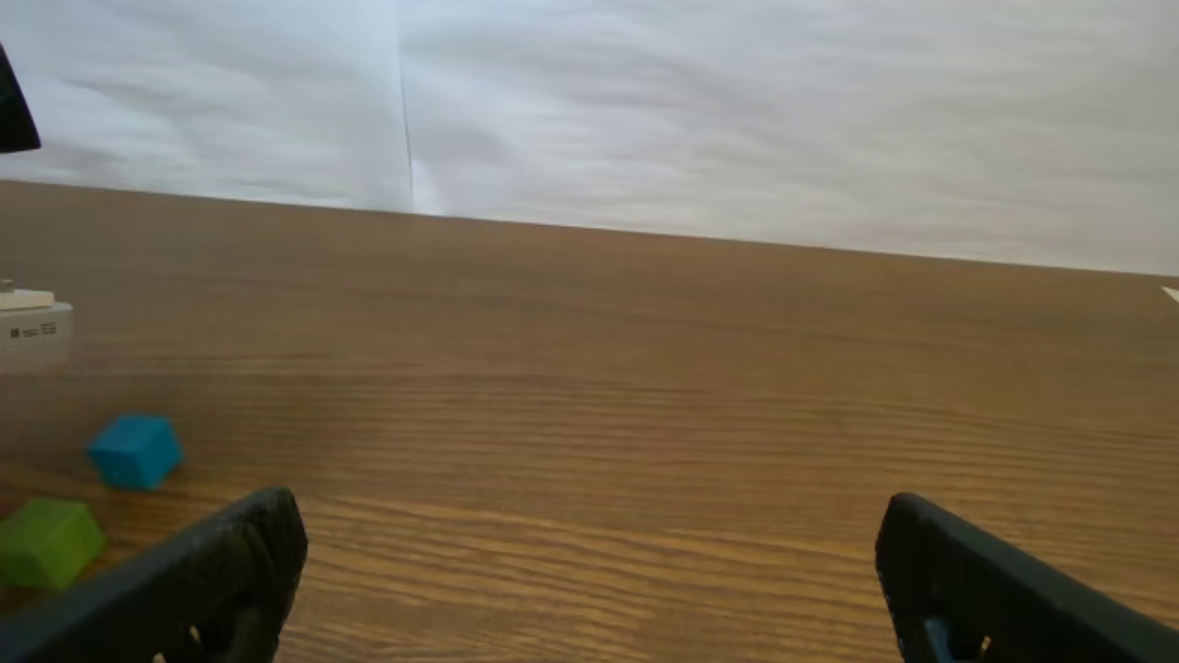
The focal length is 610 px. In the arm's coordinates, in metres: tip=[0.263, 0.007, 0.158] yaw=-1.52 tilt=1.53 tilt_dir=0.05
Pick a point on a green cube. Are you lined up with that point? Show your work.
Green cube: at (45, 542)
Going straight down, the gripper lands: below the picture
Offset right in the picture ~ -0.224 m
Offset up in the picture ~ 0.101 m
Picture right, in the arm's axes = (cos(yaw), sin(yaw)) = (cos(-1.52), sin(-1.52)) = (0.051, -0.999)
Picture up, in the arm's axes = (-sin(yaw), cos(yaw)) = (0.999, 0.051)
Move = offset right * picture right + offset up * picture up = -0.224 * (0.051, -0.999) + 0.101 * (0.999, 0.051) = (0.089, 0.229) m
New position = tip + move = (0.263, 0.007) + (0.089, 0.229) = (0.352, 0.236) m
Length of the move = sqrt(0.089**2 + 0.229**2) = 0.246 m
Lined up (within 0.02 m)? 0.246 >= 0.02, so no
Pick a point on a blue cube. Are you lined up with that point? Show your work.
Blue cube: at (135, 452)
Going straight down, the gripper lands: below the picture
Offset right in the picture ~ -0.226 m
Offset up in the picture ~ 0.159 m
Picture right, in the arm's axes = (cos(yaw), sin(yaw)) = (cos(-1.52), sin(-1.52)) = (0.051, -0.999)
Picture up, in the arm's axes = (-sin(yaw), cos(yaw)) = (0.999, 0.051)
Move = offset right * picture right + offset up * picture up = -0.226 * (0.051, -0.999) + 0.159 * (0.999, 0.051) = (0.147, 0.234) m
New position = tip + move = (0.263, 0.007) + (0.147, 0.234) = (0.410, 0.241) m
Length of the move = sqrt(0.147**2 + 0.234**2) = 0.276 m
Lined up (within 0.02 m)? 0.276 >= 0.02, so no
